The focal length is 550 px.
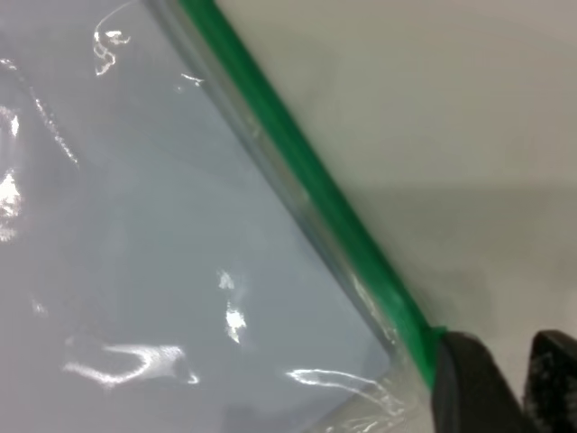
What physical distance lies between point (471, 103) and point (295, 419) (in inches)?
4.42

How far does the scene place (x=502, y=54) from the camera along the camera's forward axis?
0.170m

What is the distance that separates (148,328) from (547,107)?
0.142 meters

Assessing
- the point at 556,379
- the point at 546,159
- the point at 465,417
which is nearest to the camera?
the point at 465,417

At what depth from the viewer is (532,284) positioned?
169 millimetres

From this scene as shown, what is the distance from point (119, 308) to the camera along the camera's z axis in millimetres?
175

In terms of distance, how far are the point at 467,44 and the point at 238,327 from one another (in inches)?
4.46

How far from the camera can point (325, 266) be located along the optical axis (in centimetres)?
17.3

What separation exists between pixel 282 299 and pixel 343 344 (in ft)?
0.079

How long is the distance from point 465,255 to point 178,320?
0.301 ft

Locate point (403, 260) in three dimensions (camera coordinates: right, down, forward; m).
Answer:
(0.037, 0.012, 0.170)

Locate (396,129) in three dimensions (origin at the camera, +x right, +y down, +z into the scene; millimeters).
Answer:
(35, -29, 171)

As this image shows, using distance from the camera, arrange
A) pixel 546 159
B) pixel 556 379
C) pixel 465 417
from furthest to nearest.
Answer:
pixel 546 159 > pixel 556 379 > pixel 465 417

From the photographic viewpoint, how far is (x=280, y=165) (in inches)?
6.84

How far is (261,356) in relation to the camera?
0.173 m

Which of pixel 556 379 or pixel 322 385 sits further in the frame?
pixel 322 385

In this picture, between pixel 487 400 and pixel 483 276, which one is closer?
pixel 487 400

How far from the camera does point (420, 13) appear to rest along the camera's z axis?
0.559 ft

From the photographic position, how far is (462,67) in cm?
17.0

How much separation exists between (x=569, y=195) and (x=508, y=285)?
0.033m

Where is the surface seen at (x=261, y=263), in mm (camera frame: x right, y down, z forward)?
(-7, 14, 174)

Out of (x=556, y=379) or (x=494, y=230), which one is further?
(x=494, y=230)

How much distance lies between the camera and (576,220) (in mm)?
169
